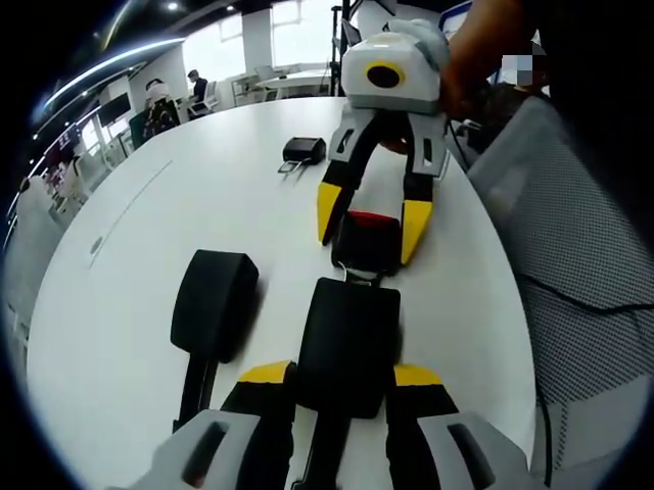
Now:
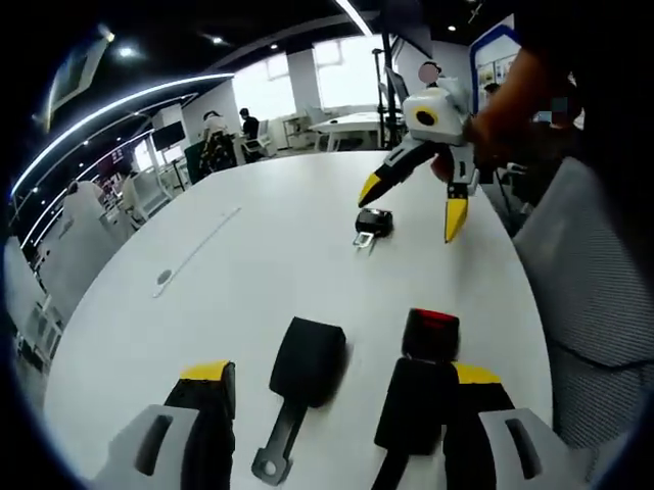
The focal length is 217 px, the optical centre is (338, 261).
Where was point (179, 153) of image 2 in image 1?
[124, 125]
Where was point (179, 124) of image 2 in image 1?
[125, 95]
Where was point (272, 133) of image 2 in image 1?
[219, 94]
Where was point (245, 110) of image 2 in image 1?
[194, 72]
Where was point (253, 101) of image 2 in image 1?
[202, 64]
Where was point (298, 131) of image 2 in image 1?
[247, 90]
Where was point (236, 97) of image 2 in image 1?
[184, 62]
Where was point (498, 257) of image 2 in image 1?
[450, 186]
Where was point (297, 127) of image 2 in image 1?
[246, 86]
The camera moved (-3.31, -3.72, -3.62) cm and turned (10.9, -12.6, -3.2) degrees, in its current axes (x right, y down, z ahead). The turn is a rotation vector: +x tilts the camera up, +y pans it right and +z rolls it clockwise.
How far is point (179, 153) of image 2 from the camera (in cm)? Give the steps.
Same point in image 1: (124, 125)
Lens distortion: too large to triangulate
Depth by eye ≈ 283.8 cm
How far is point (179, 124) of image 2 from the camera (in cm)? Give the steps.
Same point in image 1: (125, 95)
Lens distortion: too large to triangulate
Depth by eye ≈ 243.8 cm
